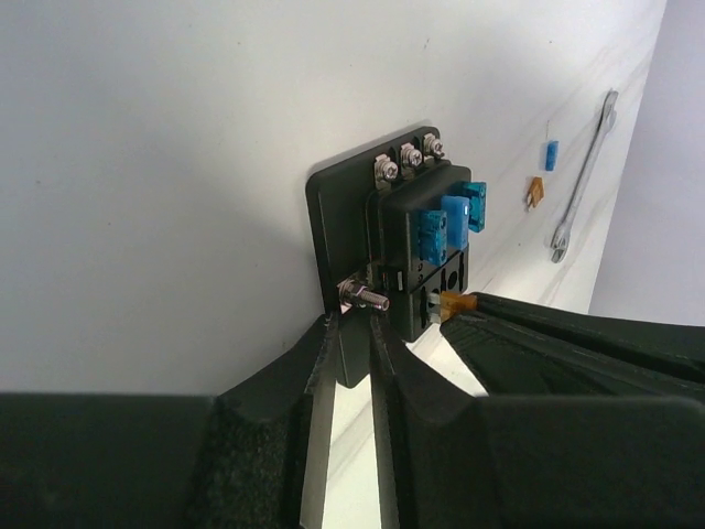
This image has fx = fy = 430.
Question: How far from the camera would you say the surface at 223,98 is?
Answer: roughly 9.4 centimetres

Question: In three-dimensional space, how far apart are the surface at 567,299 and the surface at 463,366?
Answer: roughly 28.5 centimetres

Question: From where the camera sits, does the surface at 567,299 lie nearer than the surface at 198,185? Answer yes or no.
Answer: no

